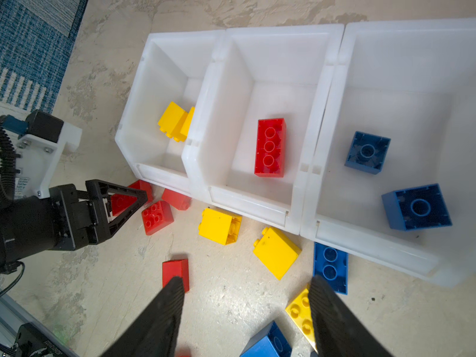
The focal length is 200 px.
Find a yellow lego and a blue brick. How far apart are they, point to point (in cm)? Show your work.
Yellow lego: pixel (276, 250), depth ≈ 21.0 cm
Blue brick: pixel (330, 259), depth ≈ 20.3 cm
Offset in the image plane ≈ 5.3 cm
Depth offset = 21.0 − 20.3 = 0.7 cm
Total distance = √(offset in the image plane² + depth offset²) = √(5.3² + 0.7²) = 5.3 cm
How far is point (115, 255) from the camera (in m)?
0.329
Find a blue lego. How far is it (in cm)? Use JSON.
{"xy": [415, 207], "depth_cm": 17.5}
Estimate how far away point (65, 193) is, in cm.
21.9
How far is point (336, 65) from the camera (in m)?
0.172
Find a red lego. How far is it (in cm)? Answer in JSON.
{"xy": [270, 143], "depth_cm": 23.8}
